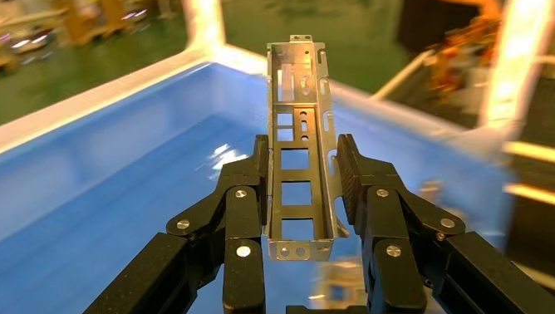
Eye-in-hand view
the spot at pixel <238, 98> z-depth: 45.7cm
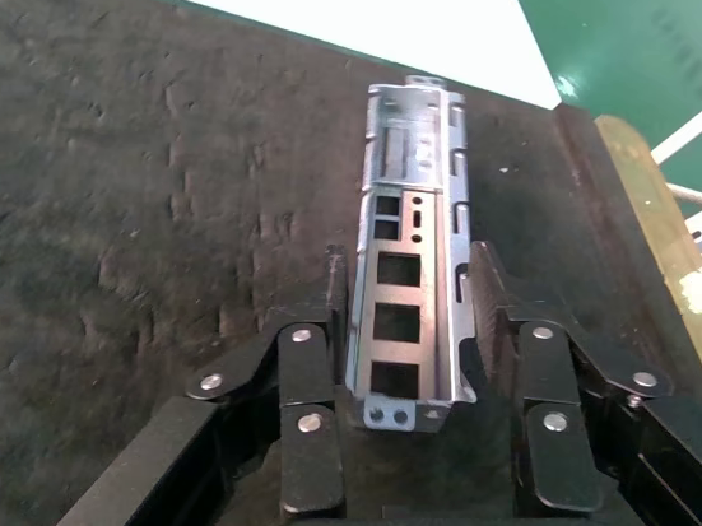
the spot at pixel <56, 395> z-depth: 13.4cm
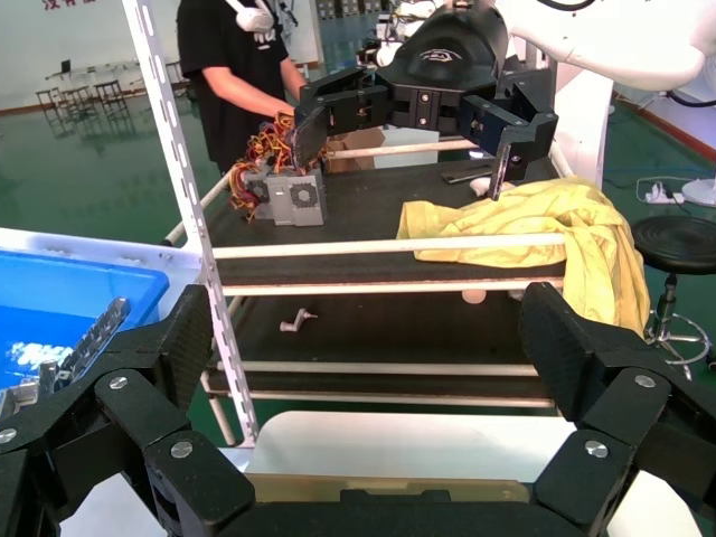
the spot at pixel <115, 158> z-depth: 495.4cm
